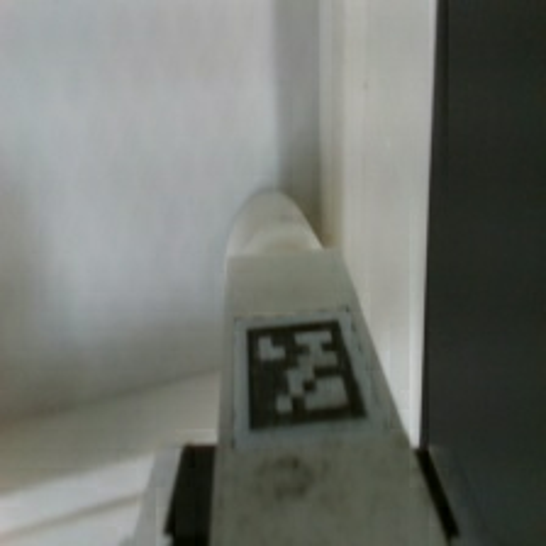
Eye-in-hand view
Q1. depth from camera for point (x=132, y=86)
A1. 12.1 cm

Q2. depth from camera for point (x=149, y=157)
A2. 12.5 cm

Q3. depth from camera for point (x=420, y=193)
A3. 11.5 cm

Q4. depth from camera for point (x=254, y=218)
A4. 12.0 cm

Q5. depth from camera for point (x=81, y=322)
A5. 13.0 cm

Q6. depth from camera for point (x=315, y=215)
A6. 13.8 cm

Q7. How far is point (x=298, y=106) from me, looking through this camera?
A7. 13.1 cm

